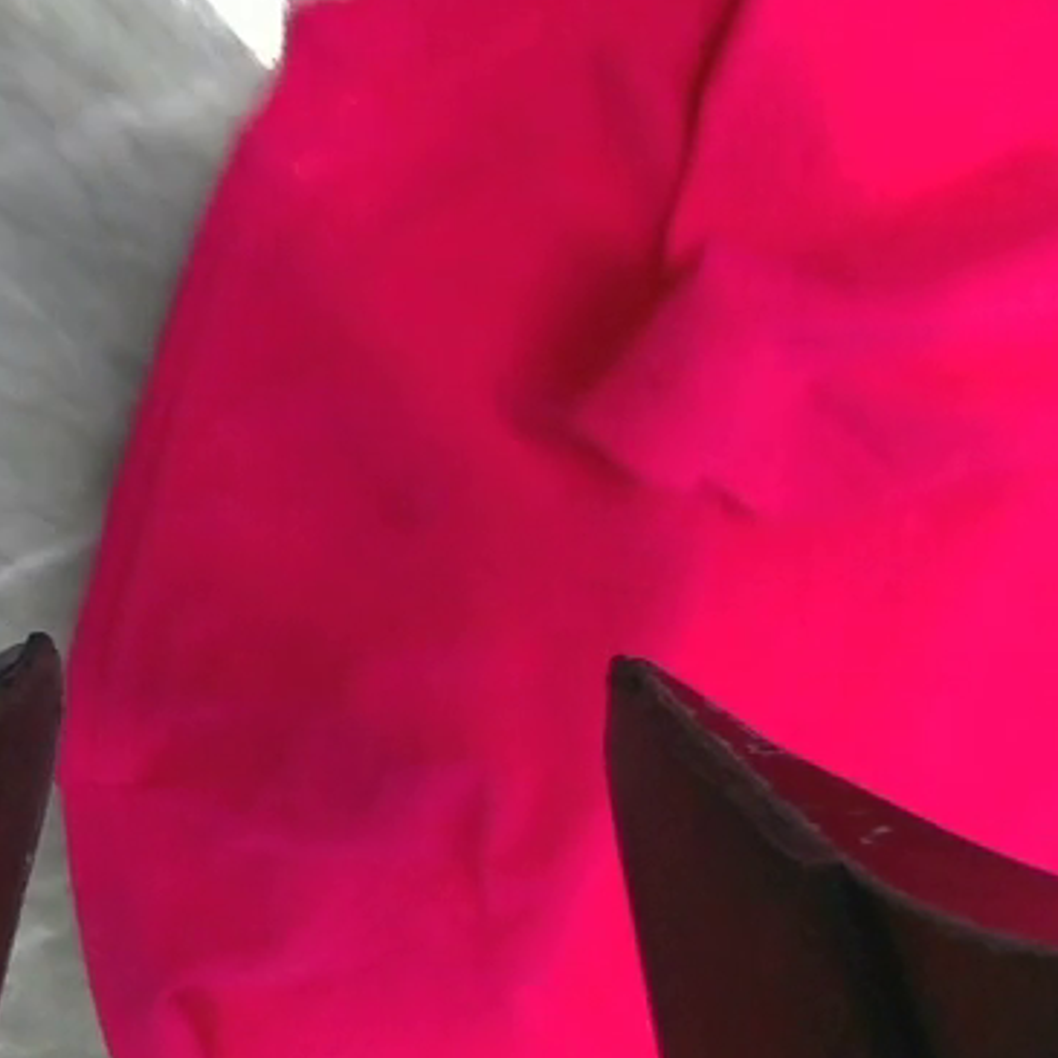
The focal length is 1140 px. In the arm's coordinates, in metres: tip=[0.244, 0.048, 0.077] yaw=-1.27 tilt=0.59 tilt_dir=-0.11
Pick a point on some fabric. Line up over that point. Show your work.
Fabric: at (757, 279)
Spot straight below the gripper: (254, 519)
Offset right in the image: about 0.094 m
Offset up in the image: about 0.042 m
Image right, in the arm's axes = (cos(yaw), sin(yaw)) = (cos(-1.27), sin(-1.27)) = (0.296, -0.955)
Image up, in the arm's axes = (-sin(yaw), cos(yaw)) = (0.955, 0.296)
Move = offset right * image right + offset up * image up = 0.094 * (0.296, -0.955) + 0.042 * (0.955, 0.296) = (0.068, -0.077) m
New position = tip + move = (0.244, 0.048) + (0.068, -0.077) = (0.312, -0.029) m
Length of the move = sqrt(0.068^2 + (-0.077)^2) = 0.103 m
Lined up before moving (within 0.02 m)? 0.103 >= 0.02, so no
